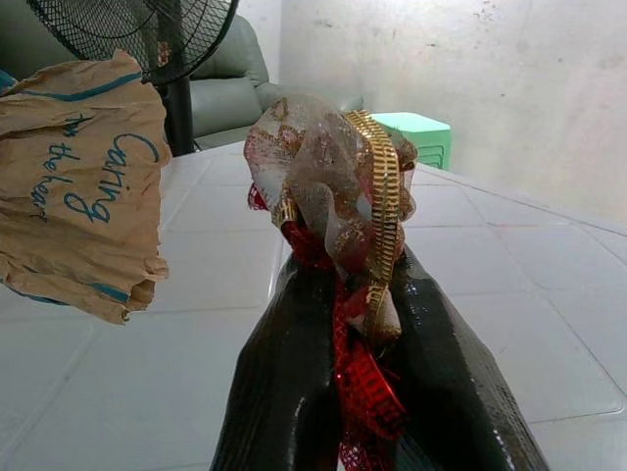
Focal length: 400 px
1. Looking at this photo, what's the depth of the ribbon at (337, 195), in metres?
about 0.069 metres
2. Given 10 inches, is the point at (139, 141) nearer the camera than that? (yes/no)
yes
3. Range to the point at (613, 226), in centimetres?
about 45.0 centimetres
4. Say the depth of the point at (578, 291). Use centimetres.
about 33.2 centimetres
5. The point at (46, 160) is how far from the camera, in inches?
about 6.4 inches
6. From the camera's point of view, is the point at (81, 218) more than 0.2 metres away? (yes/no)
no
